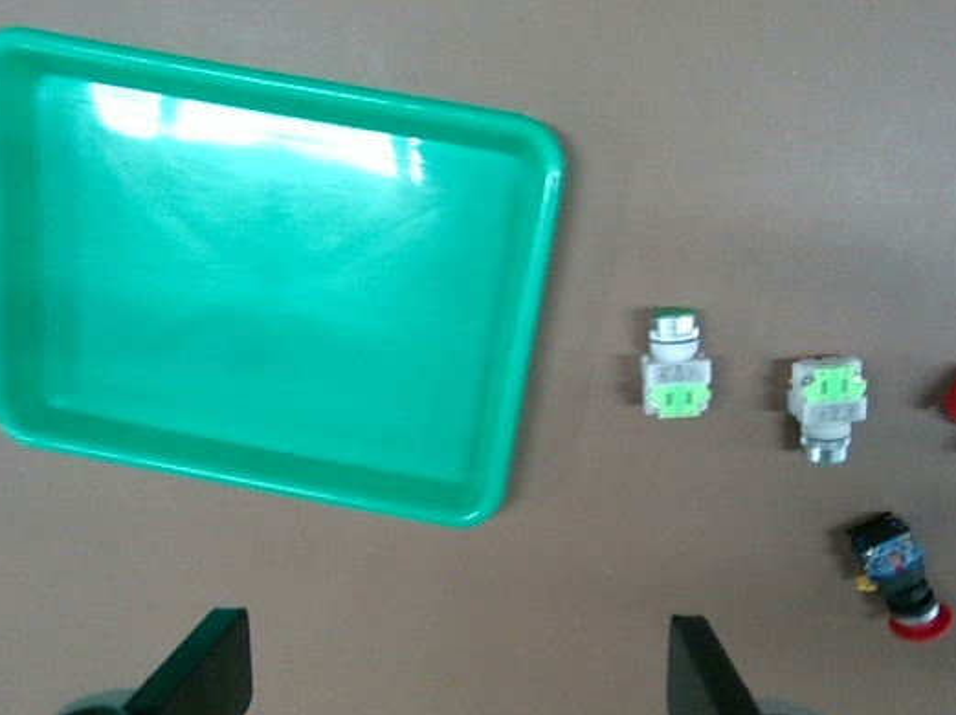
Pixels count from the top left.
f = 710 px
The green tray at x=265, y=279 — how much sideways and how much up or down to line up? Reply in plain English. You'd go 140 mm left and 105 mm up.
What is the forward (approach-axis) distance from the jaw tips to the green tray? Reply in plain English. About 289 mm, forward only.
